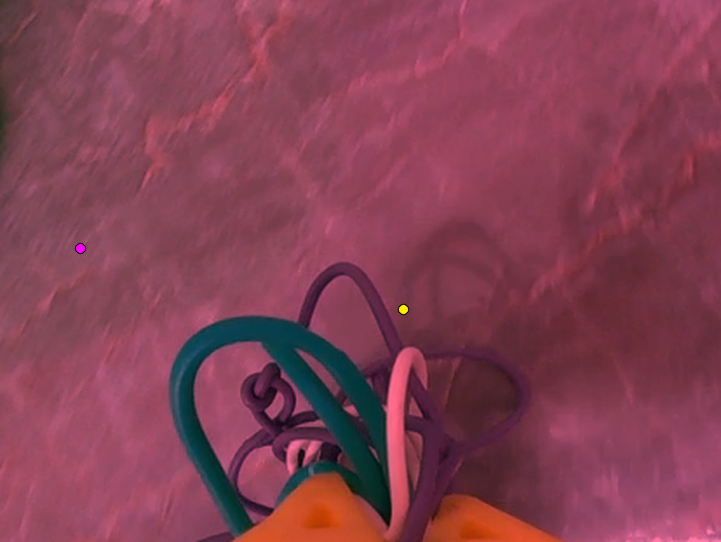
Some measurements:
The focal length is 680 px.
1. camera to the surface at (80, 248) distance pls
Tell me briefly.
0.156 metres from the camera.
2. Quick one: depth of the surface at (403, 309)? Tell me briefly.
0.127 metres or so.
